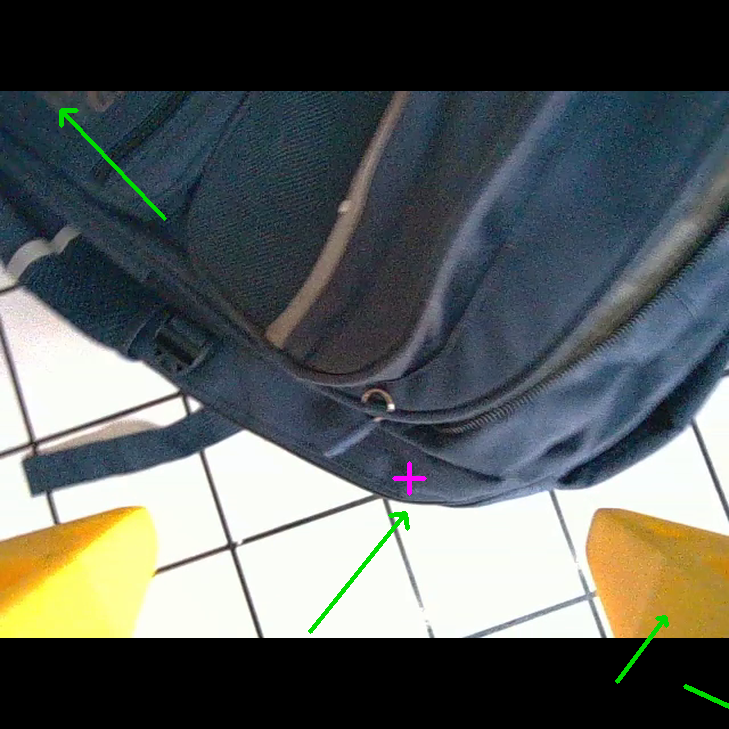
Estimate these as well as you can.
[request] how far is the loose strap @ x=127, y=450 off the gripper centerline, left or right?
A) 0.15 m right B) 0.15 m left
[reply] B
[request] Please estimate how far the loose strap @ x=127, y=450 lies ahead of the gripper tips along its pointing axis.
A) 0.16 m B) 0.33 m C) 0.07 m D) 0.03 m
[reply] A
